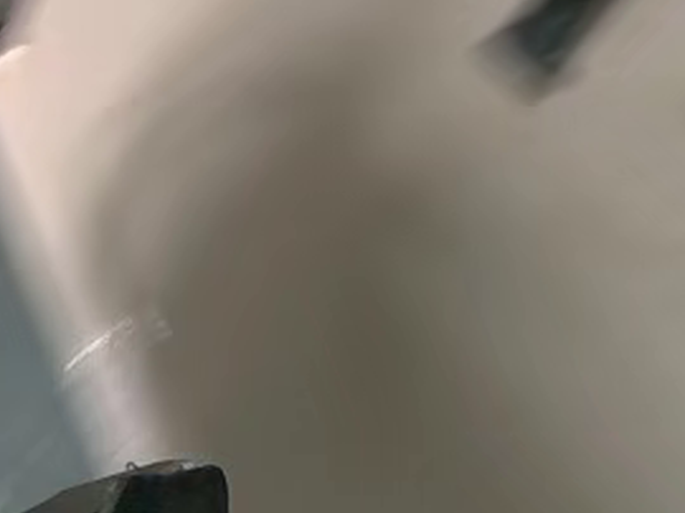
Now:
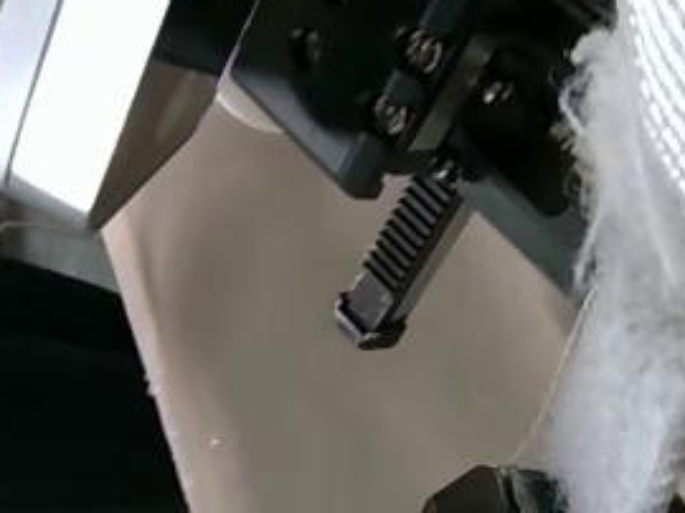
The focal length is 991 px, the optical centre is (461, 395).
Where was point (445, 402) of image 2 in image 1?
[561, 265]
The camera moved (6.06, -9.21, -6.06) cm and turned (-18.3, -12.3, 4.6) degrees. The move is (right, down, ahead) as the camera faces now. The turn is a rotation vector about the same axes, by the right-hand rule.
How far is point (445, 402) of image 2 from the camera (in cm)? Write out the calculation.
Match in image 1: (561, 265)
Lens distortion: small
With the camera's turn undone = (561, 265) rotated by (18.3, 12.3, -4.6) degrees = (782, -119)
Shift in y = -119 − 402 = -521 px
Pixels from centre = -119 − 395 = -514 px
Depth = (focal length × move down − pixels from centre × move ahead) / shift = (991 × (-9.21) − (-514) × (-6.06)) / (-521) = (-9127.11 − 3114.84) / (-521) = -12241.95 / (-521) = 23.5 cm
